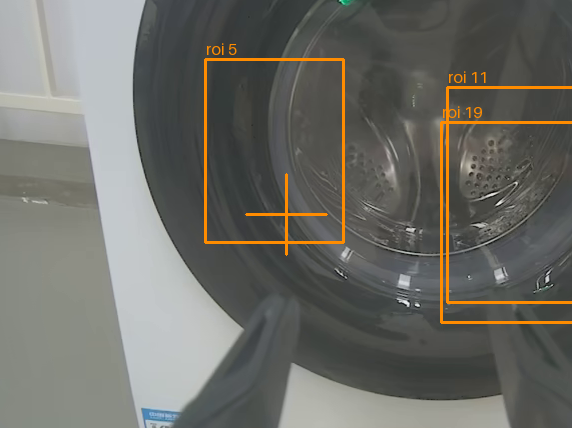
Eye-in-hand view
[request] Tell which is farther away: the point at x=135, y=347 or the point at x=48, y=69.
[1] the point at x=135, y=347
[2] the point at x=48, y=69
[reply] [2] the point at x=48, y=69
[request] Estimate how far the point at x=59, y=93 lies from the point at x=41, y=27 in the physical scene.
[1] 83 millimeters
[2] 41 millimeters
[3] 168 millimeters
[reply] [3] 168 millimeters
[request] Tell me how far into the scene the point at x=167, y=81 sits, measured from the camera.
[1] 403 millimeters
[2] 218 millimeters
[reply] [1] 403 millimeters
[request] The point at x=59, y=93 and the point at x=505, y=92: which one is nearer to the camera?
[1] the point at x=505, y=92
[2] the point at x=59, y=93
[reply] [1] the point at x=505, y=92
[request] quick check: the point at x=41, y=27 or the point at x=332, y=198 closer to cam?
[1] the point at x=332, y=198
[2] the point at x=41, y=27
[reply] [1] the point at x=332, y=198
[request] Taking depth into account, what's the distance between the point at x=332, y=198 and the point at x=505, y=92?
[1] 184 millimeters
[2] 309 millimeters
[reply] [1] 184 millimeters
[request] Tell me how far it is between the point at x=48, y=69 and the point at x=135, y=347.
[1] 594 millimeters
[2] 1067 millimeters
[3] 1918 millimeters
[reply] [2] 1067 millimeters
